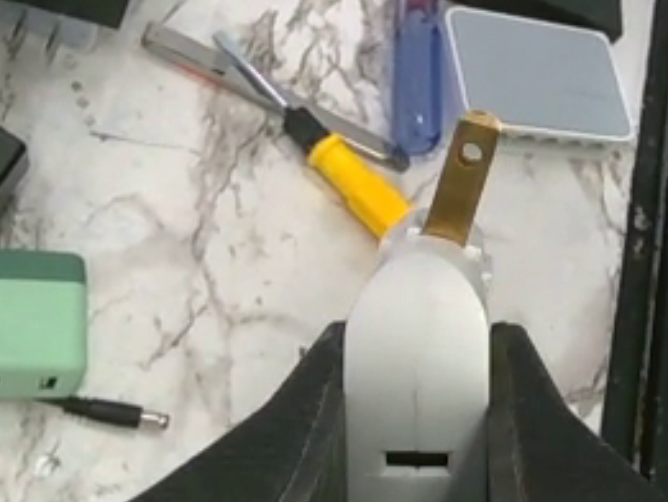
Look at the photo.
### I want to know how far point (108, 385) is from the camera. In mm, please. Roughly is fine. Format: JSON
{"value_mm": 377}

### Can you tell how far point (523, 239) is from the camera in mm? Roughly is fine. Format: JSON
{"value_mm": 479}

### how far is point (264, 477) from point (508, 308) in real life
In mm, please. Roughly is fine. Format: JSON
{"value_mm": 377}

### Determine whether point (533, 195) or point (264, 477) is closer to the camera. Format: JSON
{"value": "point (264, 477)"}

